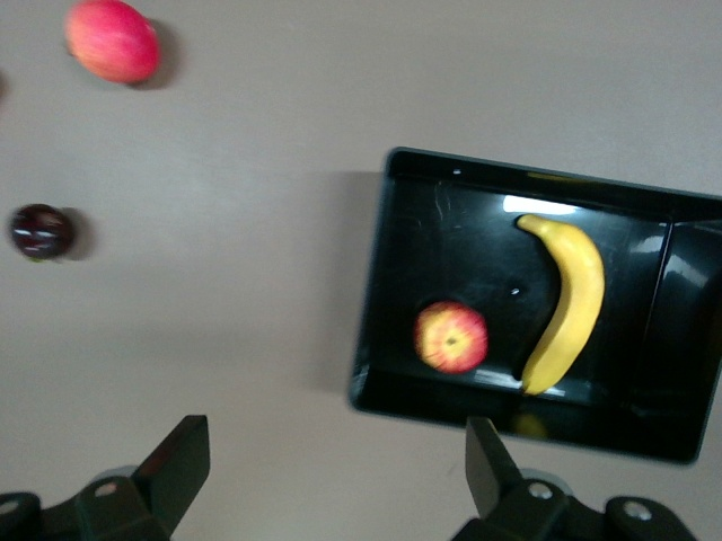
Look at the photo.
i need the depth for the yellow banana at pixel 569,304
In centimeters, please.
43.9 cm

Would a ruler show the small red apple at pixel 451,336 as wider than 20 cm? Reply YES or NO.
NO

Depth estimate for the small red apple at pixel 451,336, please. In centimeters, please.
42.2 cm

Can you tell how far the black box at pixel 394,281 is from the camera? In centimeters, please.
48.4 cm

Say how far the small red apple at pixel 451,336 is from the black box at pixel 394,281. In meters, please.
0.096 m

